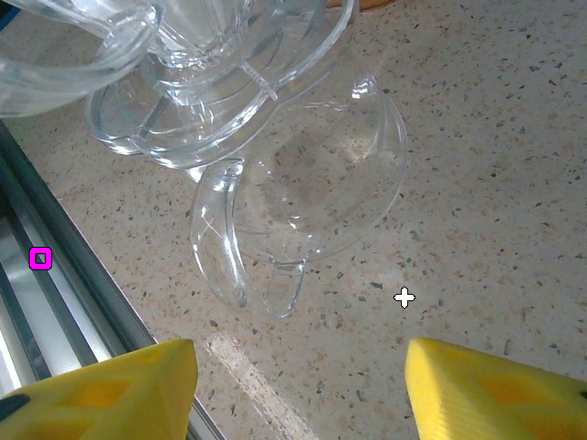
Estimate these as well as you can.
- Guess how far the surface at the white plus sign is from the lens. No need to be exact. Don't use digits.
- fifteen centimetres
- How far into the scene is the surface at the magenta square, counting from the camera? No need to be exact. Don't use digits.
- twenty-six centimetres
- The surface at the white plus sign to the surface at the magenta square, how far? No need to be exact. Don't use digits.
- twenty-six centimetres
